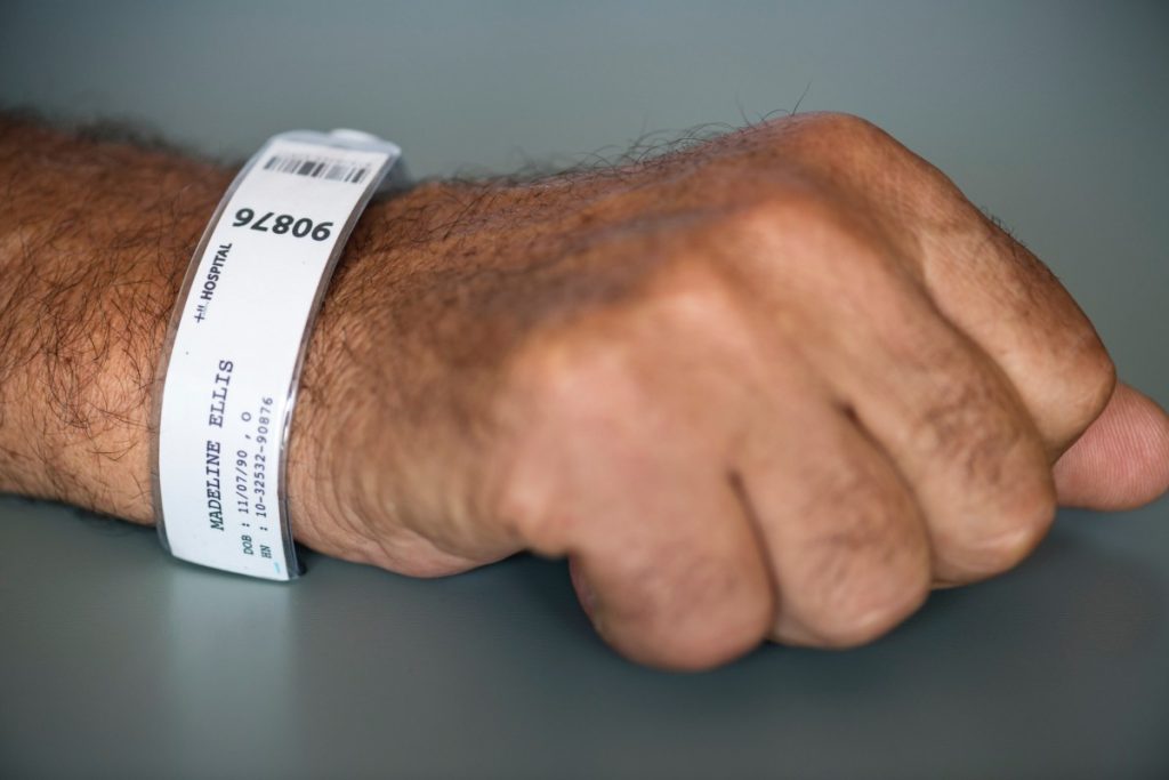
Input: Please work out how wide the white identification bracelet @ (255, 347) is.
Output: 0.022 meters
Input: How far does the camera sit from the white identification bracelet @ (255, 347)?
Options: 0.315 meters | 0.572 meters
Output: 0.315 meters
Input: How long would the barcode @ (317, 168) be if I held it up to a ruler?
Output: 0.019 meters
Input: Please report the distance between the lens and the barcode @ (317, 168).
Options: 0.085 meters | 0.171 meters | 0.347 meters
Output: 0.347 meters
